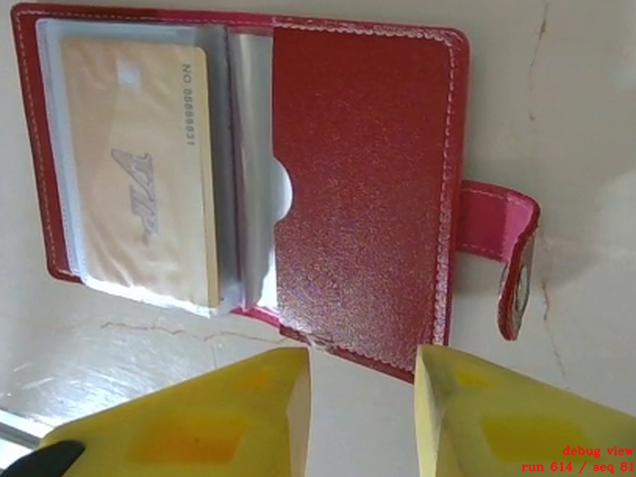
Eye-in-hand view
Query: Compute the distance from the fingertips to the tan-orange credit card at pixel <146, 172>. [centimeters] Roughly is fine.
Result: 13 centimeters
